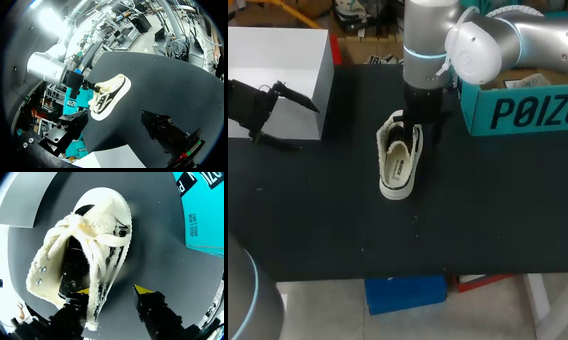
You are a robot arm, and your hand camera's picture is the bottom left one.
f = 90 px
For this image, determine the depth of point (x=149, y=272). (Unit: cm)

14.9 centimetres.

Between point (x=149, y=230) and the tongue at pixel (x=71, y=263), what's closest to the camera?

The tongue at pixel (x=71, y=263).

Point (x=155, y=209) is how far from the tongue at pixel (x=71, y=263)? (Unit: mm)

170 millimetres.

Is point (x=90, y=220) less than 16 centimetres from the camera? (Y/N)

Y.

